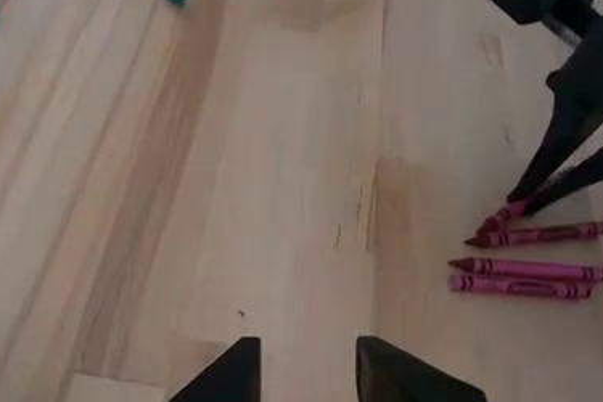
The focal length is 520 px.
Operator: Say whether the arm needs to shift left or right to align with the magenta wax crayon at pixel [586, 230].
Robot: right
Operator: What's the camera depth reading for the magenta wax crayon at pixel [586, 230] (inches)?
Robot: 12.1 inches
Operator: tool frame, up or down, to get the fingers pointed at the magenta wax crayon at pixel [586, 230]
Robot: down
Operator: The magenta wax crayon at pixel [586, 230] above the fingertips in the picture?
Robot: yes
